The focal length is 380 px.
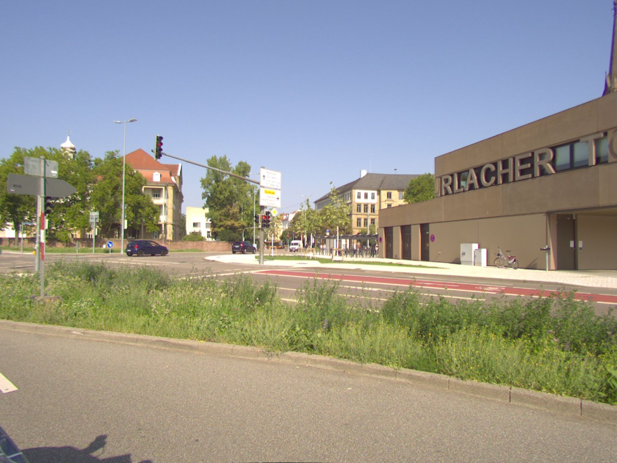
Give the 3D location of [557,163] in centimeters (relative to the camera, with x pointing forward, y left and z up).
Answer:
(1953, -1219, 325)

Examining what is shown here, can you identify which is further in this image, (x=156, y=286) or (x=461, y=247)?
(x=461, y=247)

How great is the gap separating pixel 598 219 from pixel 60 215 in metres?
80.2

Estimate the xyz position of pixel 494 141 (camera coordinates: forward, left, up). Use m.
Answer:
(23.13, -10.86, 5.10)

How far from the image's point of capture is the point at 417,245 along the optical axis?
101 ft

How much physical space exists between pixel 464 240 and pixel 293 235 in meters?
28.5

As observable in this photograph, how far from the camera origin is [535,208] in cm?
2038

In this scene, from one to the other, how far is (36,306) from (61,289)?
6.39 ft

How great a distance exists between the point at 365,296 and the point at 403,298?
1037mm

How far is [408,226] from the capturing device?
107ft

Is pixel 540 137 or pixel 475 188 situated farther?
pixel 475 188

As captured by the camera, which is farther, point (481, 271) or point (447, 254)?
point (447, 254)

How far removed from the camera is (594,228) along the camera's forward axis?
67.3 ft

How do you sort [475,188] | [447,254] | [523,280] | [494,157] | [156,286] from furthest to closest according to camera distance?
[475,188], [447,254], [494,157], [523,280], [156,286]

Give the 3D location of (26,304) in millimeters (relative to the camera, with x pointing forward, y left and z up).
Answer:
(6834, 5211, -1313)

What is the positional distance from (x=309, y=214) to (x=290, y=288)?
23821mm

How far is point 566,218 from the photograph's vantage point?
791 inches

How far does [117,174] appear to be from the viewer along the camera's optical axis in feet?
238

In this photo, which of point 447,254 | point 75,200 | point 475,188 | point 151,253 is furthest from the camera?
point 75,200

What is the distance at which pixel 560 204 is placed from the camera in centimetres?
1902

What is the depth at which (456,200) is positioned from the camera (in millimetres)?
26486

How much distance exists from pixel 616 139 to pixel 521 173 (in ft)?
16.2

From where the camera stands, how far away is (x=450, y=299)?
33.9ft
